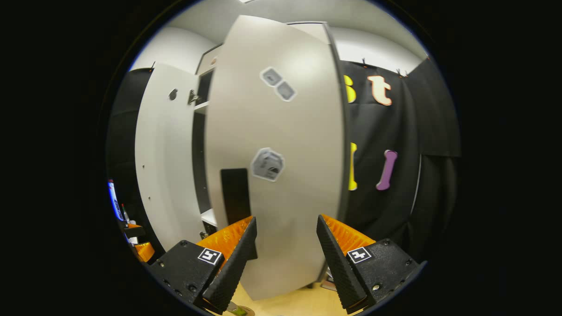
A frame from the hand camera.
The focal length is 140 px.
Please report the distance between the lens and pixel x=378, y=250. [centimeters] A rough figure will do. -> 5 cm, roughly.
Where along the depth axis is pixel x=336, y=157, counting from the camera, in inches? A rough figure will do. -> About 11 in.
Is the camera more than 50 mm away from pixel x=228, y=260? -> Yes
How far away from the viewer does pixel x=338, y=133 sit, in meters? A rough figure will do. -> It's roughly 0.27 m from the lens.
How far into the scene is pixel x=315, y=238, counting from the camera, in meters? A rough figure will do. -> 0.29 m from the camera.
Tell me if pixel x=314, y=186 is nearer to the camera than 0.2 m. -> No
